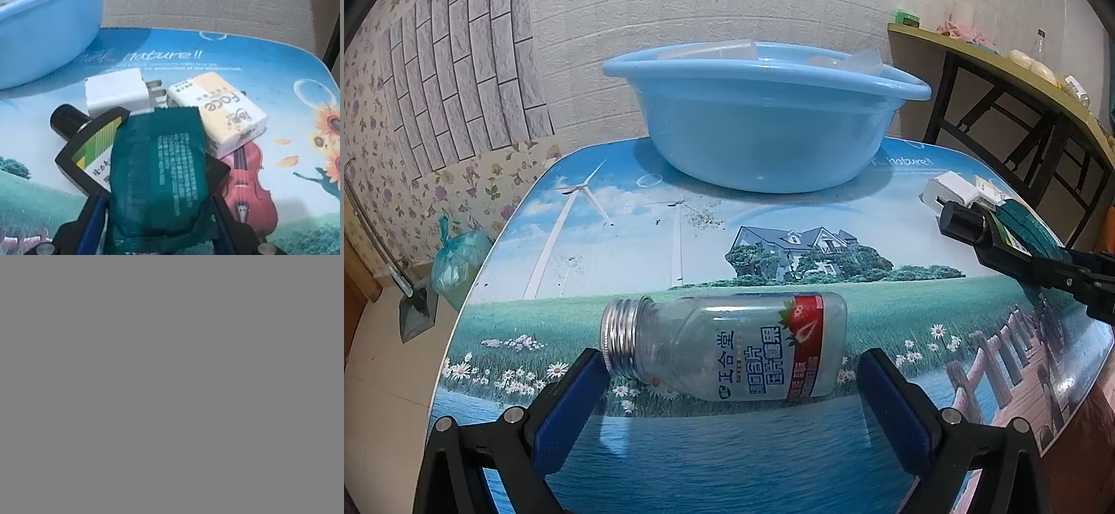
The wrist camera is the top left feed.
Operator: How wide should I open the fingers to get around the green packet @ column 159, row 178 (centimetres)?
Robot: 4.7
